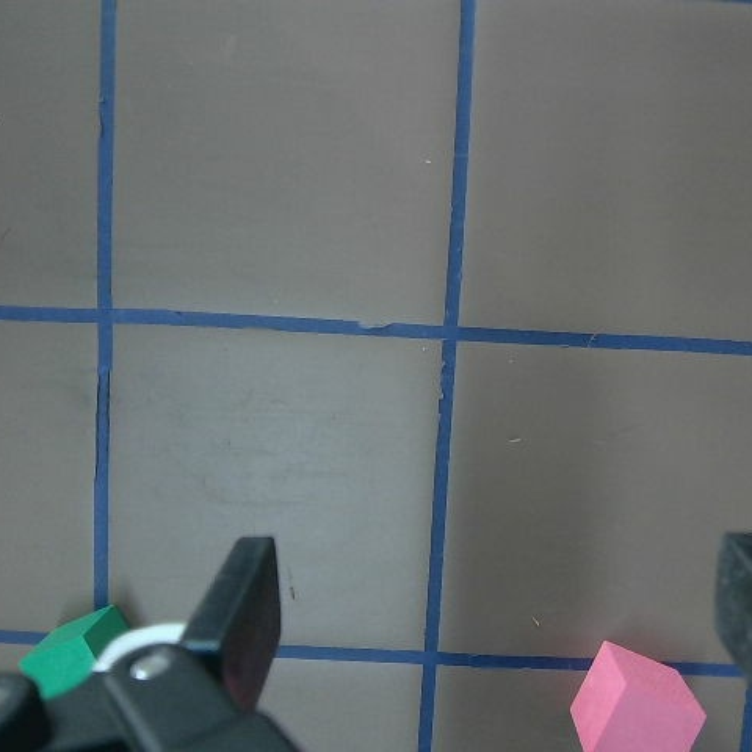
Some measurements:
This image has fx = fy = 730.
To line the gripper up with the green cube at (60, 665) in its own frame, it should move 26.4 centimeters to the left and 20.9 centimeters down.
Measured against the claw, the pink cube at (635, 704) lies right.
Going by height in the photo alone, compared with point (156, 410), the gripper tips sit lower.
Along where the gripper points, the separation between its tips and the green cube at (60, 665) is 26.7 centimeters.
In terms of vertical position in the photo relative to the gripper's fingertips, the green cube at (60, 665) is further down.
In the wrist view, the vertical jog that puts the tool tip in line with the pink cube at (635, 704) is 23.6 centimeters down.
